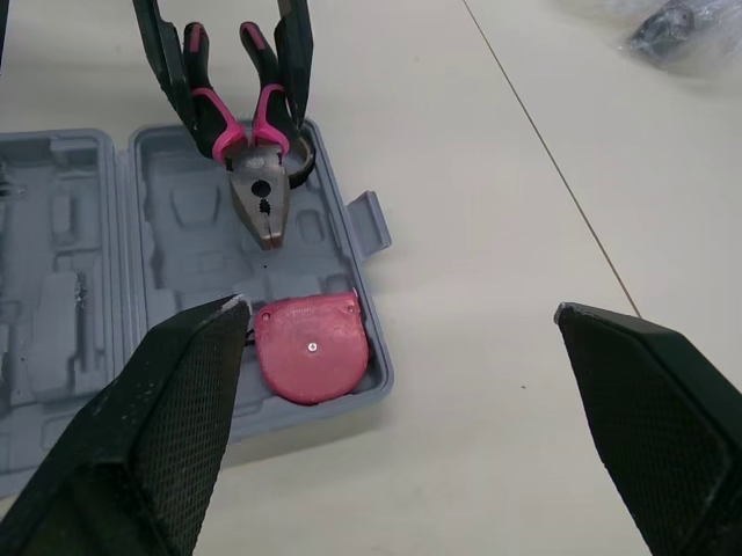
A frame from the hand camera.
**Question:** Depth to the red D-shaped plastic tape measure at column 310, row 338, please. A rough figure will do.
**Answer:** 0.23m

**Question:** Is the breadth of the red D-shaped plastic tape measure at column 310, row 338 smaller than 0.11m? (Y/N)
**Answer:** Y

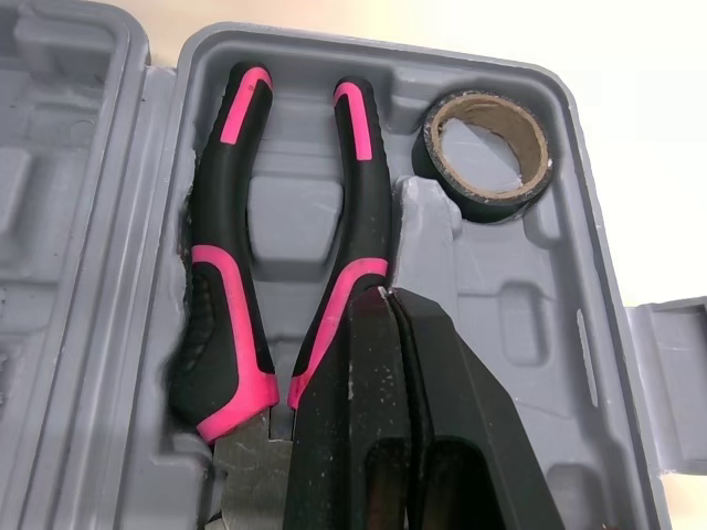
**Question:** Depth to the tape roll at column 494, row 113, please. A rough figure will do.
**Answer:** 0.14m

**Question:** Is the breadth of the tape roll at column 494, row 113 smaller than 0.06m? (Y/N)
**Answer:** Y

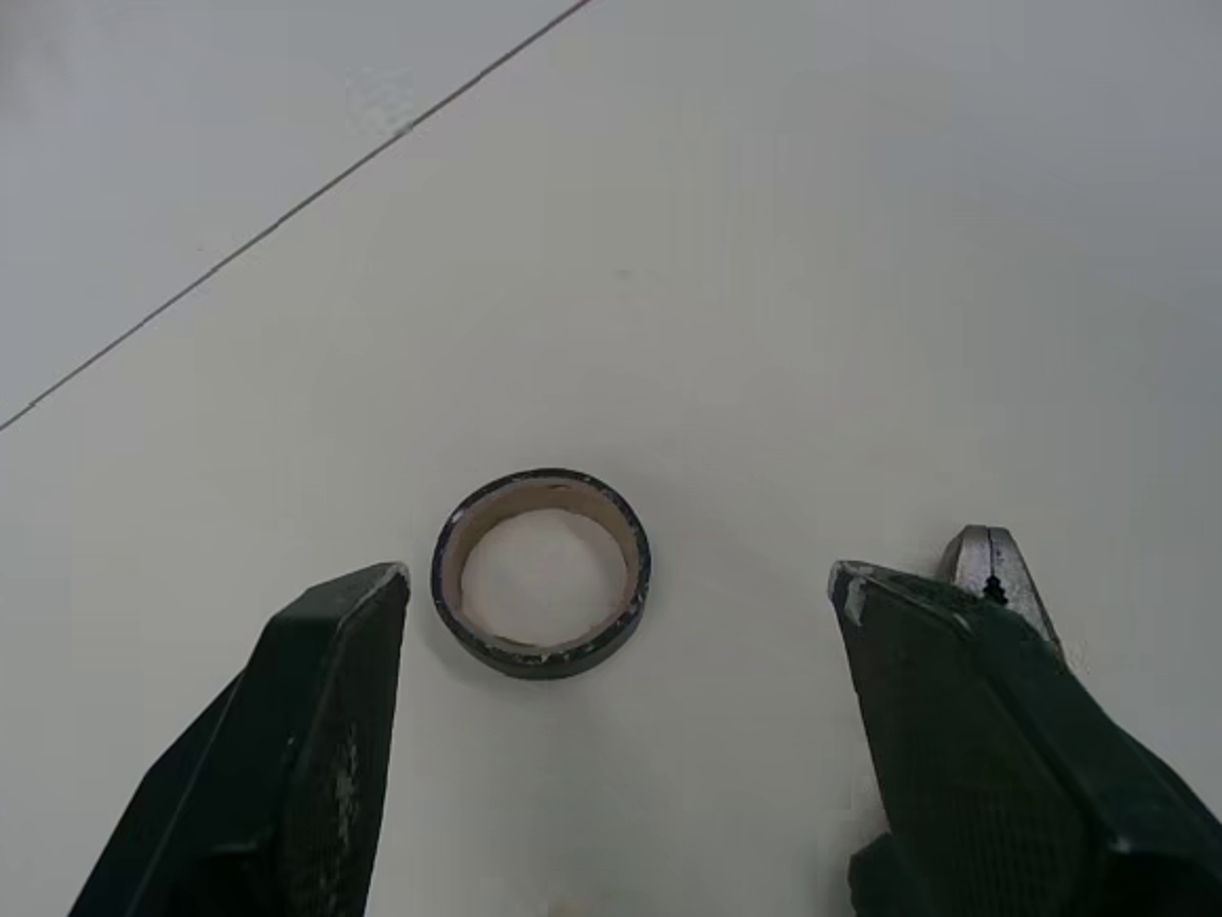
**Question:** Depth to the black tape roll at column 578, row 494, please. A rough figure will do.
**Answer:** 0.17m

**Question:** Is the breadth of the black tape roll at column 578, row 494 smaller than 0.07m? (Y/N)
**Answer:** Y

